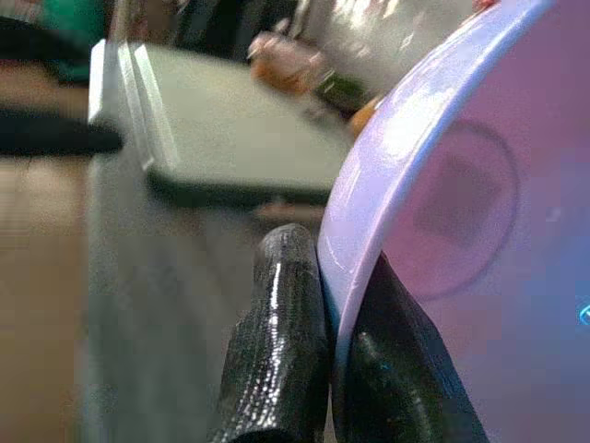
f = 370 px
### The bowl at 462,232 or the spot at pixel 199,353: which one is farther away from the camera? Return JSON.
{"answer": "spot at pixel 199,353"}

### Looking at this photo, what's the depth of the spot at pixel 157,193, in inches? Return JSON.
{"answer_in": 11.0}

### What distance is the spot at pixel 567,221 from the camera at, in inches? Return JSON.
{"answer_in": 5.4}

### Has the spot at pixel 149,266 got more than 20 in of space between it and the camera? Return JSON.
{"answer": false}

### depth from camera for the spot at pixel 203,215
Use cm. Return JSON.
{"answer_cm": 27.4}

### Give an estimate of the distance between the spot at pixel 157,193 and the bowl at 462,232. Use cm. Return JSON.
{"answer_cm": 22.0}

